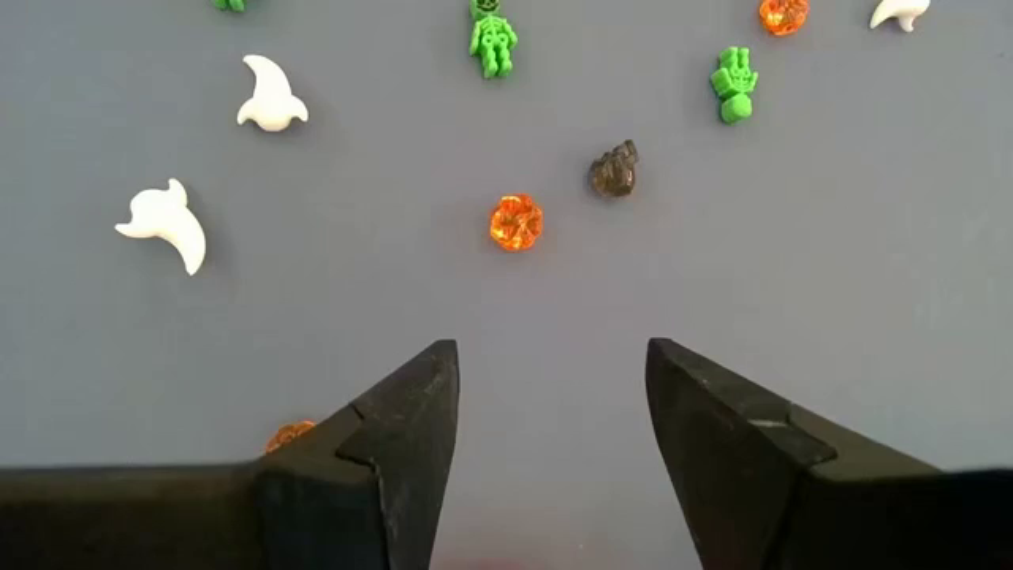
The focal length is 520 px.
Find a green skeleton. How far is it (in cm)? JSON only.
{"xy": [494, 38], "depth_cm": 21.3}
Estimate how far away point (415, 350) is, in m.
0.211
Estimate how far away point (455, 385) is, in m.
0.097
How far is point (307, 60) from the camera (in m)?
0.203
